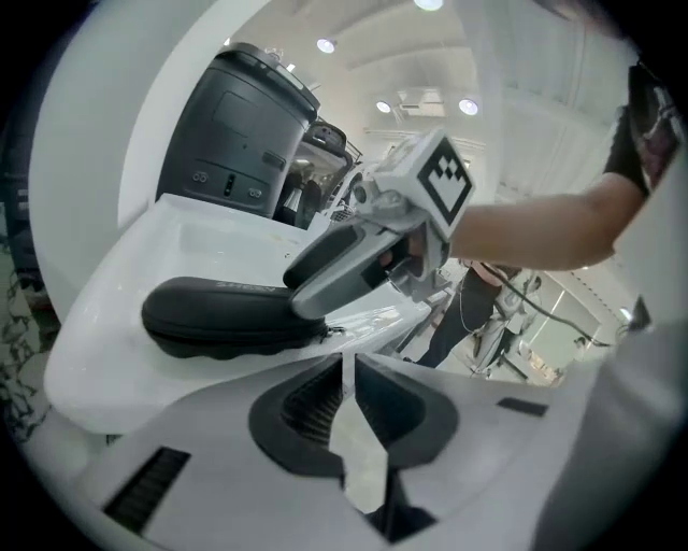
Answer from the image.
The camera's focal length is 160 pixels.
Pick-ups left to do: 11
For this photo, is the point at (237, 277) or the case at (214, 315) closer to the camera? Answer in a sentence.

That's the case at (214, 315).

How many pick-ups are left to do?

There are 11 pick-ups left to do.

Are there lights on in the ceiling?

Yes, several are on.

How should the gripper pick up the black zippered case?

Close the jaws gently across its narrow width and lift it straight up.

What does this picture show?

A fisheye view shows a person using a hand-held gripper with a black-and-white marker on it near a dark zippered case on a white surface, with another gripper in the foreground.

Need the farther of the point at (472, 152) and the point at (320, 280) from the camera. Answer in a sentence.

The point at (472, 152) is the farther one.

